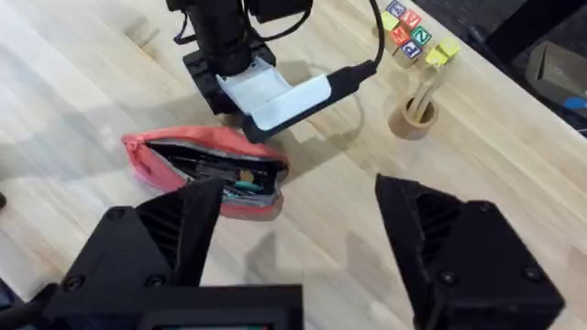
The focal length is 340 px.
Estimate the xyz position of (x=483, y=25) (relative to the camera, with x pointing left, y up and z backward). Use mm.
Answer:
(-923, 671, -1662)

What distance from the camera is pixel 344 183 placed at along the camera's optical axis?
524mm

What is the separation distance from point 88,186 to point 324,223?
1.145ft

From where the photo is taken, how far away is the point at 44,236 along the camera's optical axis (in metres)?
0.466

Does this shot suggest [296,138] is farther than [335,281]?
Yes

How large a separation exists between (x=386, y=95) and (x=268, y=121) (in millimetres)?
318

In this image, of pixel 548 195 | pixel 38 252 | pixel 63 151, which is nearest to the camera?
pixel 38 252

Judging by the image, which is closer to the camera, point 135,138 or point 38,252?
point 135,138

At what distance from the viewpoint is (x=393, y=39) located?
0.568 meters

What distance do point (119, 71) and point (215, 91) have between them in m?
0.230

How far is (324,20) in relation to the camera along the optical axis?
594 mm

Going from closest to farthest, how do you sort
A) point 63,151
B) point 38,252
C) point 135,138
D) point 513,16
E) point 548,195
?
point 135,138, point 38,252, point 63,151, point 548,195, point 513,16

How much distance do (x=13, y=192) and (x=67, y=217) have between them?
8.5cm

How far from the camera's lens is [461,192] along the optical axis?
54.0cm

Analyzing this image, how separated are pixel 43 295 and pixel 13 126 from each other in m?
0.253

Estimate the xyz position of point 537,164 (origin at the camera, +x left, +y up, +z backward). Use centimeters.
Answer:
(-40.5, -0.7, -56.5)

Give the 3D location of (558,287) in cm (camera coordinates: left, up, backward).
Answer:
(-40.0, -19.6, -51.5)

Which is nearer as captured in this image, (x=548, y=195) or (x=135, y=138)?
(x=135, y=138)

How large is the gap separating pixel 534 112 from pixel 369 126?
30.2 centimetres

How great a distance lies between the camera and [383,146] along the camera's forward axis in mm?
547

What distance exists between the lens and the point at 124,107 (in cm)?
52.1

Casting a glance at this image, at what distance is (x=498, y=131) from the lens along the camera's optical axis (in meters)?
0.573

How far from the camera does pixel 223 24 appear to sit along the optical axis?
1.096ft
